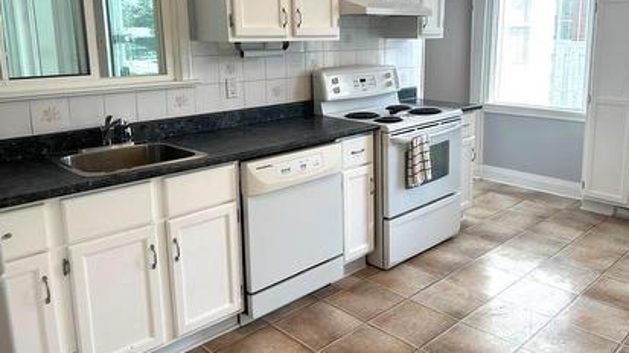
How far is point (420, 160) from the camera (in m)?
3.172
